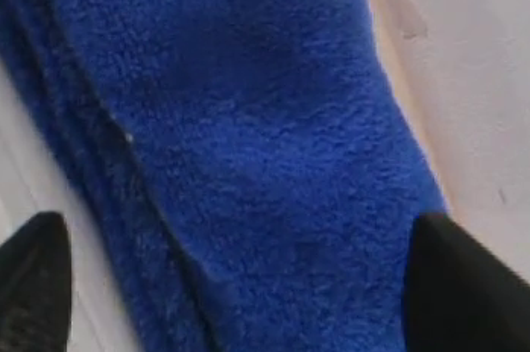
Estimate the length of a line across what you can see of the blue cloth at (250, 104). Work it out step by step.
True size ~ 6.4 cm
Endpoints: (61, 169), (379, 61)
Size in the image = sqrt((379 - 61)**2 + (169 - 61)**2) = 336 px
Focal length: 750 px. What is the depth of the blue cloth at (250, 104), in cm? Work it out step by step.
Depth = focal length * true size / size in the image = 750 * 6.4 / 336 = 14.3 cm
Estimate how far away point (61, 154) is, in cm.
13.8
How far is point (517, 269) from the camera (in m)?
0.210
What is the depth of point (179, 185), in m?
0.132
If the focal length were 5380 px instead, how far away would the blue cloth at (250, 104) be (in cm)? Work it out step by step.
Depth = focal length * true size / size in the image = 5380 * 6.4 / 336 = 102.5 cm
